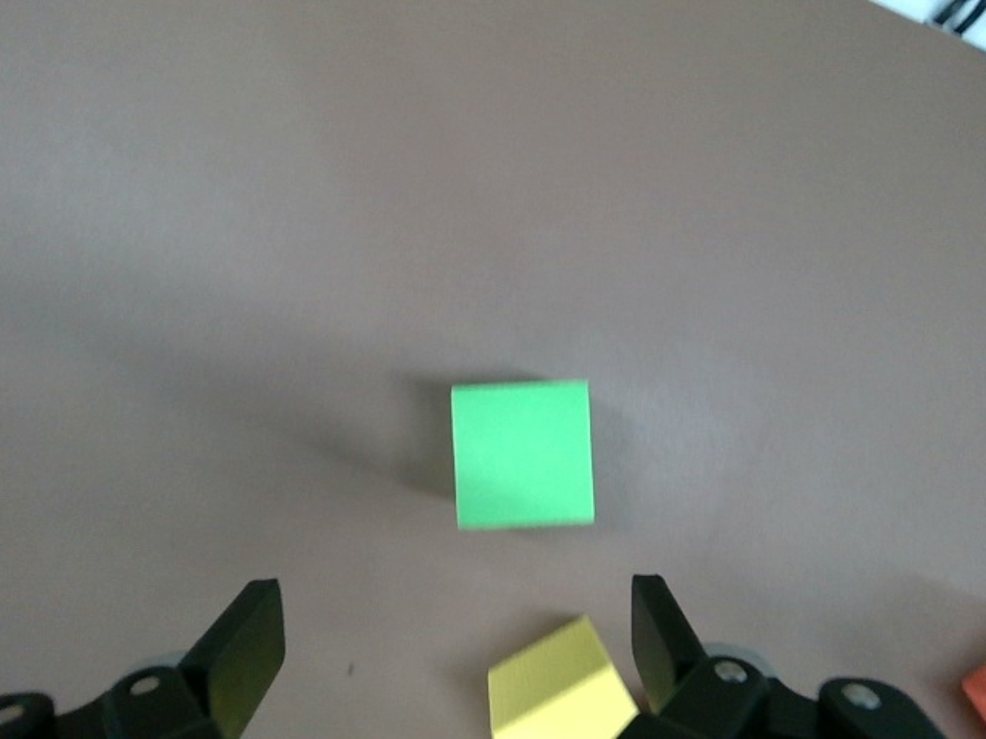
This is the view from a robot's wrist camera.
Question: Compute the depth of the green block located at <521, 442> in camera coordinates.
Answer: approx. 26.2 centimetres

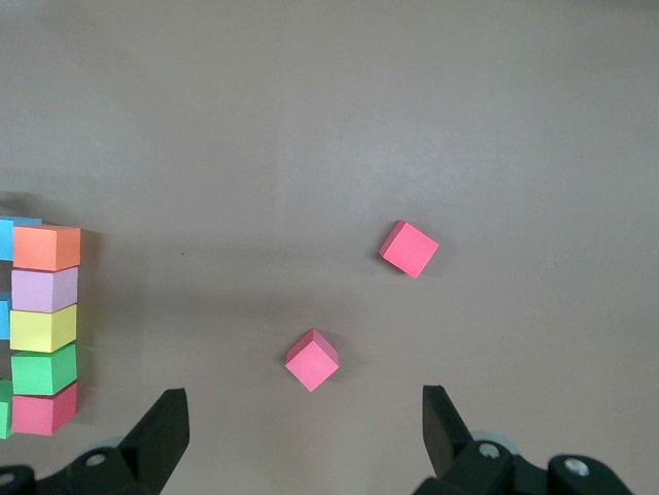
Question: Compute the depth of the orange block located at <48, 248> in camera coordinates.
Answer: approx. 57.6 centimetres

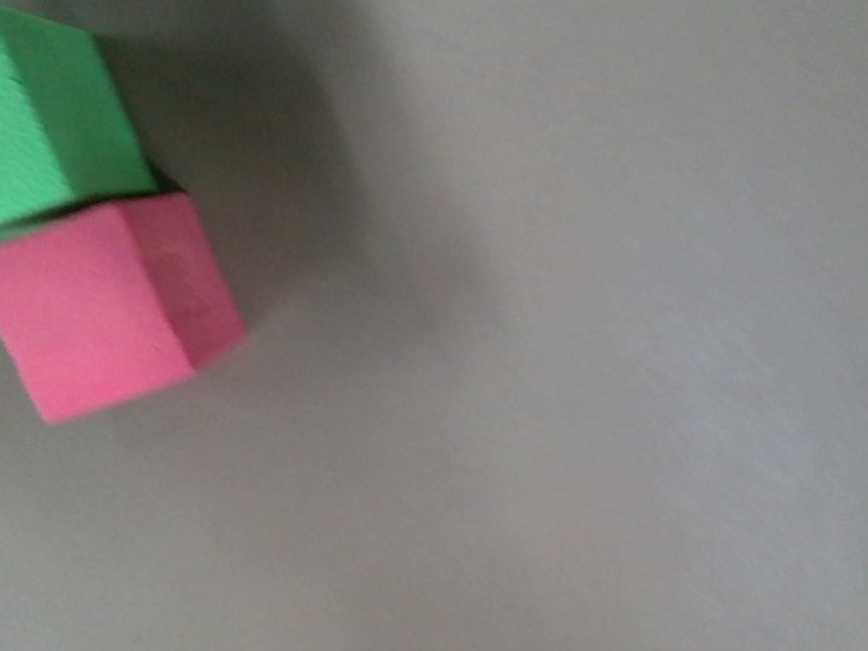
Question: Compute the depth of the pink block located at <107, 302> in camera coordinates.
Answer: approx. 26.1 centimetres

